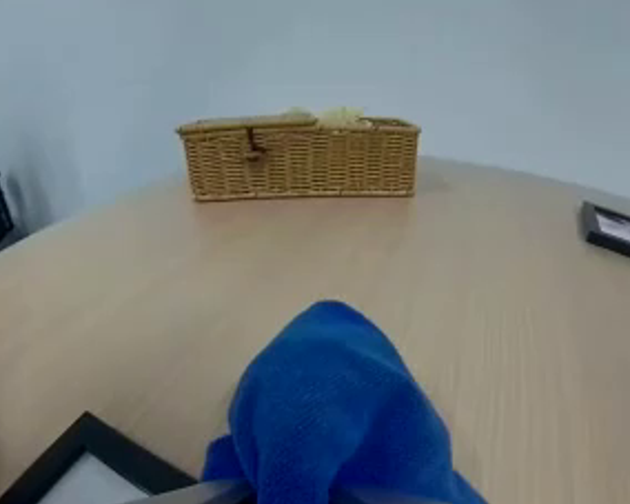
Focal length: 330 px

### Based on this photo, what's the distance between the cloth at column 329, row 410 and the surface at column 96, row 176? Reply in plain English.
The distance from the cloth at column 329, row 410 to the surface at column 96, row 176 is 1421 millimetres.

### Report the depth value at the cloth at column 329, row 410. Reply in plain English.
Looking through the camera, the cloth at column 329, row 410 is about 89 millimetres away.

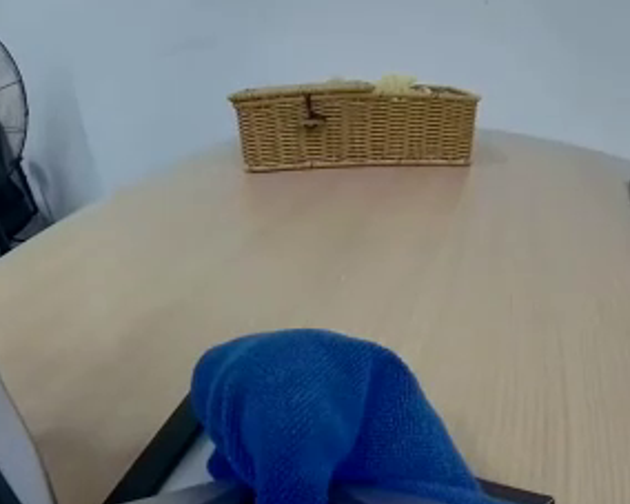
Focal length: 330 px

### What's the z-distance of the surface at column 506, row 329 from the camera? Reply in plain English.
The surface at column 506, row 329 sits 176 millimetres from the camera.

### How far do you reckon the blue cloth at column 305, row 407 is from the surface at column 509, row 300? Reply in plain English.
Measured point to point, the blue cloth at column 305, row 407 and the surface at column 509, row 300 are 167 millimetres apart.

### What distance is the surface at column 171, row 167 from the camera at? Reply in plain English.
The camera depth at the surface at column 171, row 167 is 534 millimetres.

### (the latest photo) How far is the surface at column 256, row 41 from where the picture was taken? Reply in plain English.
The surface at column 256, row 41 is at a depth of 783 millimetres.

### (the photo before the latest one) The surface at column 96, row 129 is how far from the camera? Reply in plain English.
The camera depth at the surface at column 96, row 129 is 1071 millimetres.

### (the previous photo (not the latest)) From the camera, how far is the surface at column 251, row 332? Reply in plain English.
The range from the camera to the surface at column 251, row 332 is 201 millimetres.

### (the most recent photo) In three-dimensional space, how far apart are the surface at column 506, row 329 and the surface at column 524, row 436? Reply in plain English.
The surface at column 524, row 436 lies at a distance from the surface at column 506, row 329 of about 69 millimetres.

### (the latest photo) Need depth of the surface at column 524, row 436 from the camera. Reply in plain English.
The estimated depth of the surface at column 524, row 436 from the camera is 118 millimetres.

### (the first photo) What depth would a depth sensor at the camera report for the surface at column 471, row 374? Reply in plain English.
From where the picture was taken, the surface at column 471, row 374 is about 168 millimetres away.

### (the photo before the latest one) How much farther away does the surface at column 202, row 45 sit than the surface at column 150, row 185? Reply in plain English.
Depth-wise, the surface at column 202, row 45 exceeds the surface at column 150, row 185 by 238 millimetres.

